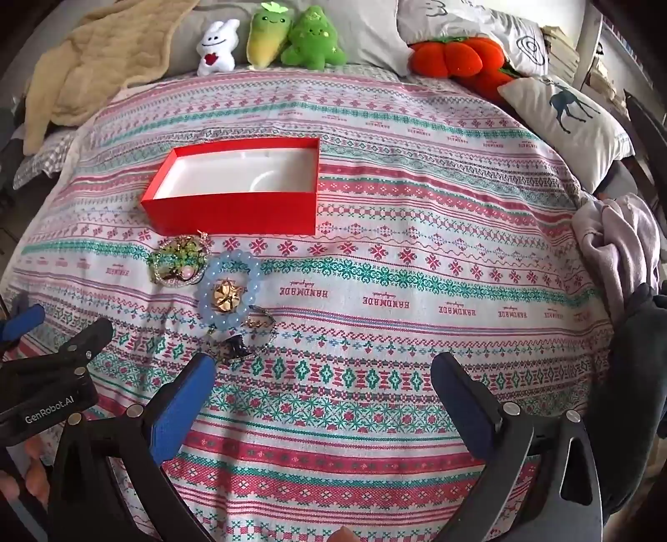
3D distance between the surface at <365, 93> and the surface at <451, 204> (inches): 11.2
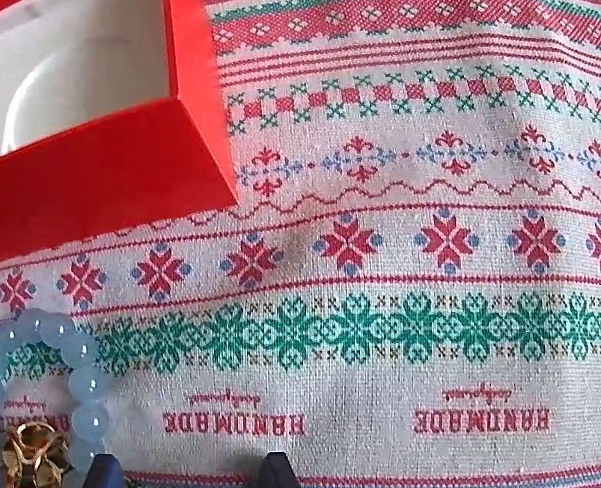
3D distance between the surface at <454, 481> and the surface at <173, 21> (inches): 5.5
